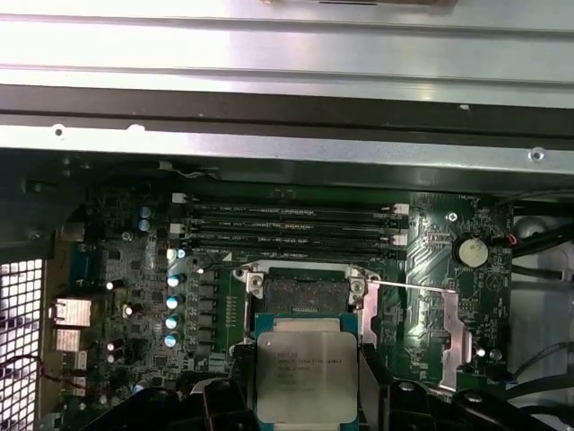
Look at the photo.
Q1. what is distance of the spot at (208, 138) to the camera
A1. 4.0 in.

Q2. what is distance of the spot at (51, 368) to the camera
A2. 8.9 in.

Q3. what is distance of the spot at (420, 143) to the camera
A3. 4.0 in.

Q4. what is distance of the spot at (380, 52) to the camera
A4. 10.3 in.

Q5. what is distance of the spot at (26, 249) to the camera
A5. 8.0 in.

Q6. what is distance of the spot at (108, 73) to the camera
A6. 10.4 in.

